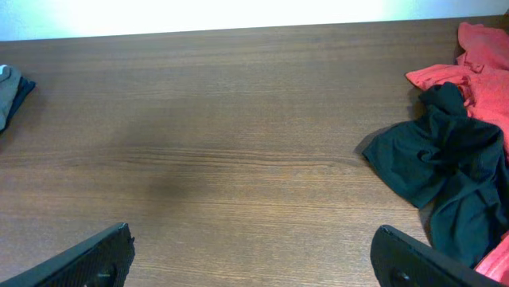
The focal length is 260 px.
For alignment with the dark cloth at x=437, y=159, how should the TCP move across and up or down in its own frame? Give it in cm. 29.6 centimeters to the right / 12.3 centimeters down.
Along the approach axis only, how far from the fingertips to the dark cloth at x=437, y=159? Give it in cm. 29.4 centimeters.
